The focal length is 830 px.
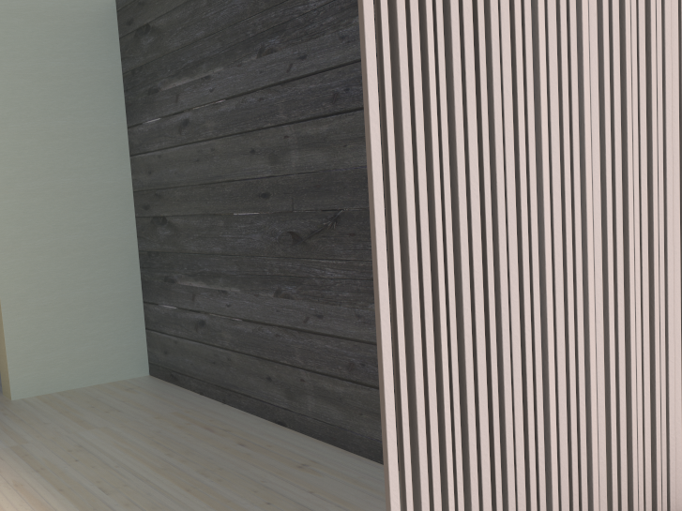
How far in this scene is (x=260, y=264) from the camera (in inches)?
143

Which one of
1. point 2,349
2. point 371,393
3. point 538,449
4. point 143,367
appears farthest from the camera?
point 143,367

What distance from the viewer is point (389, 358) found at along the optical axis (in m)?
1.35

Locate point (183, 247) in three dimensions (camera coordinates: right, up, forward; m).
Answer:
(-0.81, 0.04, 4.27)

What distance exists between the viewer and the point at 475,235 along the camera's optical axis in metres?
1.45

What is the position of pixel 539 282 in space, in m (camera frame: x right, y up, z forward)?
(0.37, -0.05, 1.58)

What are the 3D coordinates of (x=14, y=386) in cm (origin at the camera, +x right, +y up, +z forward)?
(-176, -71, 440)

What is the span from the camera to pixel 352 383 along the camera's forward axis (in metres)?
3.14

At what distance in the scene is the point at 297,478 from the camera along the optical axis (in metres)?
2.93

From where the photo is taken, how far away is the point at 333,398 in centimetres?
326

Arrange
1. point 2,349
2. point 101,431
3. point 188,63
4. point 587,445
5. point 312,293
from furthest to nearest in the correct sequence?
point 2,349
point 188,63
point 101,431
point 312,293
point 587,445

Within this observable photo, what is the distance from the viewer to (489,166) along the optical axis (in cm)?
146

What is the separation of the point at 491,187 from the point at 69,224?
353cm

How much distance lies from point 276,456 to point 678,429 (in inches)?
68.6

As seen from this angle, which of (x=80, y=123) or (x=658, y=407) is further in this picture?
(x=80, y=123)

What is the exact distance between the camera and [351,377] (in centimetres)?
314

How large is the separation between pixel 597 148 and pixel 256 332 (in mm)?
2334

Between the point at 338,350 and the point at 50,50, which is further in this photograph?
the point at 50,50

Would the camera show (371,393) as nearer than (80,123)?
Yes

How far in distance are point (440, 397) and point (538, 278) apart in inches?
11.7

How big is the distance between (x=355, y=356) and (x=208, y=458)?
713 millimetres

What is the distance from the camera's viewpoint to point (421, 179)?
1.38m

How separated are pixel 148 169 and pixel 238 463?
2.00 metres
